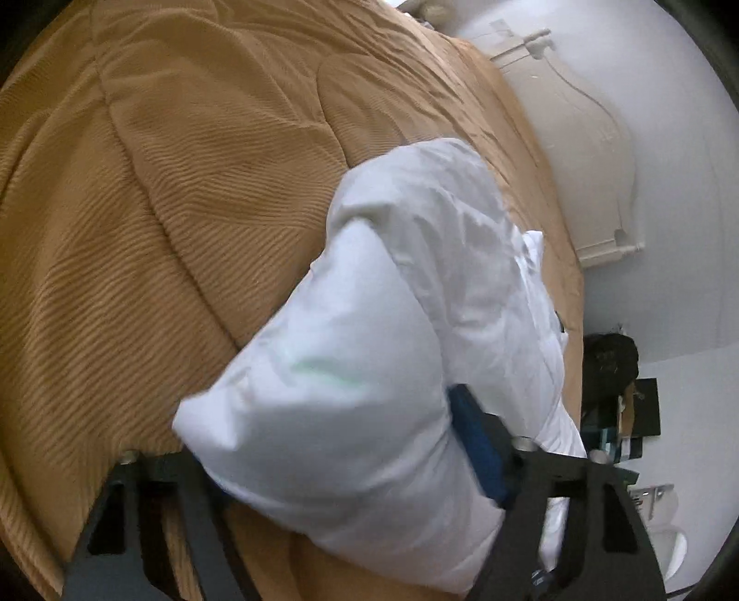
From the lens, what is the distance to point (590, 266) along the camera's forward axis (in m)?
1.422

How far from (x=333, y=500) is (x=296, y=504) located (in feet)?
0.037

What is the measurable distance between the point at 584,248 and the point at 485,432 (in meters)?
1.917

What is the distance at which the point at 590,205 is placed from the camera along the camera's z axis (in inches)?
49.14

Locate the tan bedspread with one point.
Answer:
(185,208)

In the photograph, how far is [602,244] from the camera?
51.66 inches

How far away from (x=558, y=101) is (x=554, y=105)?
4.3 cm

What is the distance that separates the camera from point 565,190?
4.248 ft

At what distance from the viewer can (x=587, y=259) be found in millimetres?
1415

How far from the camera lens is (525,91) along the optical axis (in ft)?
3.593

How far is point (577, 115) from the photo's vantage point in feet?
3.291

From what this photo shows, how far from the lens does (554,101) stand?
1029 mm

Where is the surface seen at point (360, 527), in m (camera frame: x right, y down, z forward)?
(-0.002, 0.075, 0.078)

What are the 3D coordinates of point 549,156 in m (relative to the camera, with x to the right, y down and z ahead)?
(1.053, -0.870, 1.243)

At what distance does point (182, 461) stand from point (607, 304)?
2225 millimetres
